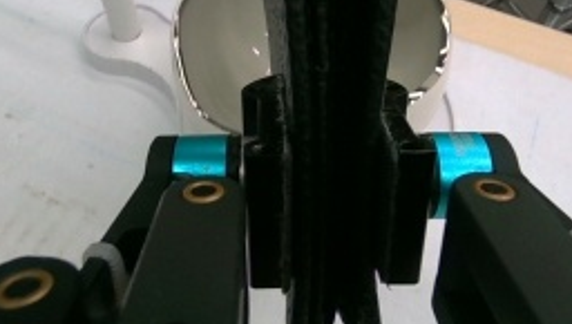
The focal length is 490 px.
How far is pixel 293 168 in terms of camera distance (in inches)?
3.29

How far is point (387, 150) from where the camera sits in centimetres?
8.3

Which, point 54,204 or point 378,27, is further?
point 54,204

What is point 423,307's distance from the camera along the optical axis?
24.5 centimetres

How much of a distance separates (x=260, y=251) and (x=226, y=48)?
0.600 feet

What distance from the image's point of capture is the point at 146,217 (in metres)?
0.080

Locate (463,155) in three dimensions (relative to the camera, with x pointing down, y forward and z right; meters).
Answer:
(-0.001, 0.088, 0.032)

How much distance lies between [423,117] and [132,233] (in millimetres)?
162

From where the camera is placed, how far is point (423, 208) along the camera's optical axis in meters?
0.086

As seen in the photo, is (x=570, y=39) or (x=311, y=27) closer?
(x=311, y=27)

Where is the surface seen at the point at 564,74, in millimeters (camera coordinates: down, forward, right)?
(-62, 343, 197)

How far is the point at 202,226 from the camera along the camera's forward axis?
67 mm

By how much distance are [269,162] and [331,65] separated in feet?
0.062

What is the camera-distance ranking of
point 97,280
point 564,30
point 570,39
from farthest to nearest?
point 564,30 → point 570,39 → point 97,280

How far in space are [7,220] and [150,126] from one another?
9.4 centimetres

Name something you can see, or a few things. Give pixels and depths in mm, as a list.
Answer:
- round bowl [222, 18]: 250 mm

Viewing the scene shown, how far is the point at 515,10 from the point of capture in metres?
1.330

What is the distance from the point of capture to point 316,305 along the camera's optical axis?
9.6 centimetres
